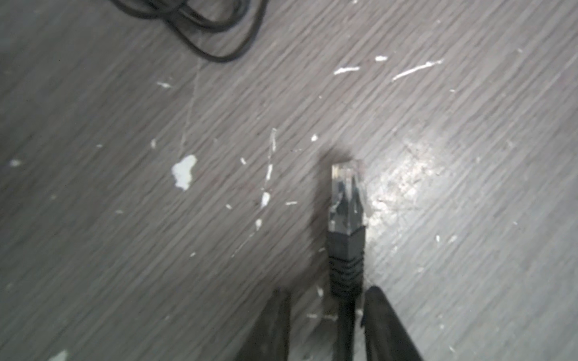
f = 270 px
Prompt: Give me the depth of the plug seen at (345, 196).
Response: 8.4 centimeters

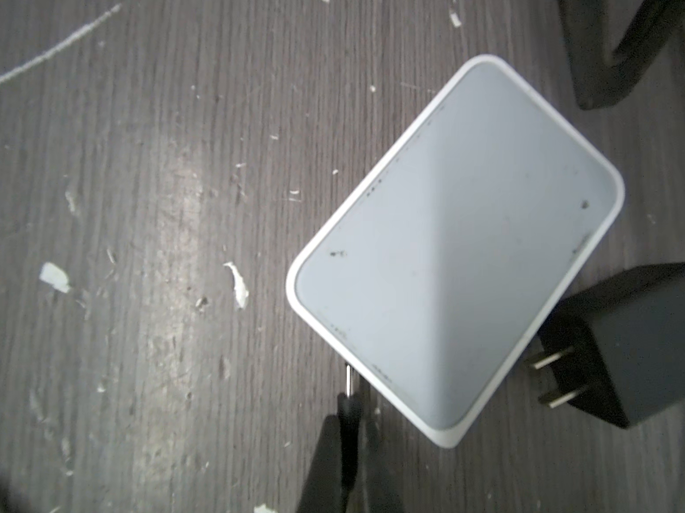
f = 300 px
Prompt: Give me the depth of the black power adapter seen at (648, 338).
Response: 8.8 centimeters

